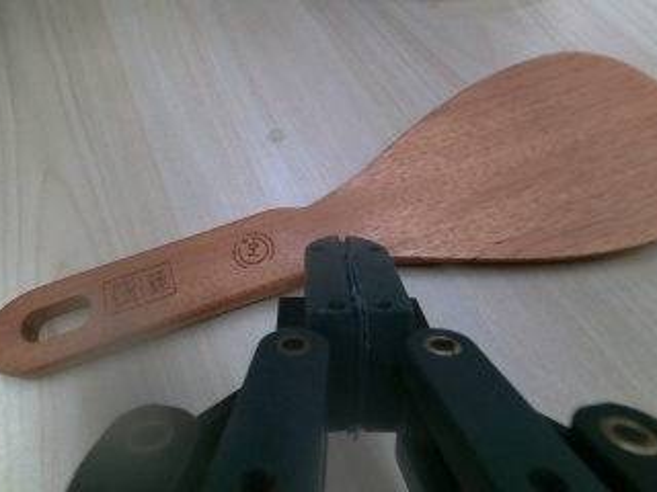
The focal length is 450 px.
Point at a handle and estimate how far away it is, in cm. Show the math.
Position in the image: (233, 265)
Opposite edges: (140, 255), (165, 331)
Span in the image = √((165 - 140)² + (331 - 255)²) = 80 px
Real span ≈ 2.4 cm
Depth = focal length × real span / span in the image = 450 × 2.4 / 80 = 13.5 cm
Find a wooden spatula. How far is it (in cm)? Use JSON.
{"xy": [565, 167], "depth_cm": 13.7}
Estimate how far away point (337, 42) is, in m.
0.179
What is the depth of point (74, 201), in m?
0.151
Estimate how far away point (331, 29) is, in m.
0.183
